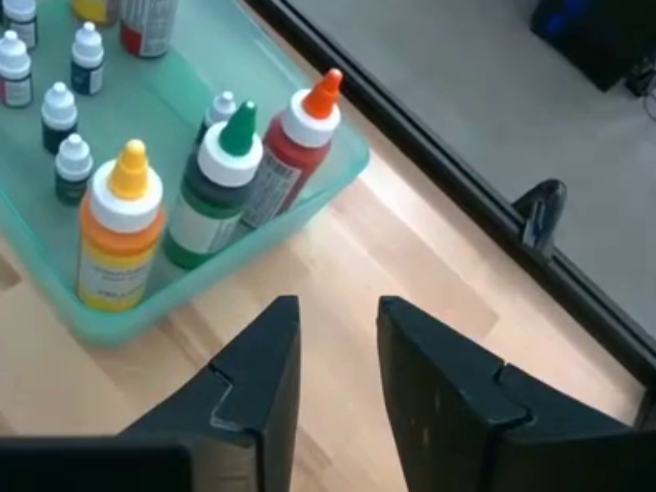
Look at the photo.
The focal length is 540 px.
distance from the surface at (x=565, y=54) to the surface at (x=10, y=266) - 107.9 in.
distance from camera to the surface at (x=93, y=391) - 10.0 in.
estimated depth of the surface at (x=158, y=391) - 10.5 in.
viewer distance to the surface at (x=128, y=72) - 14.0 in.
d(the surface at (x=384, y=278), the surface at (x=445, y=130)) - 66.6 in.
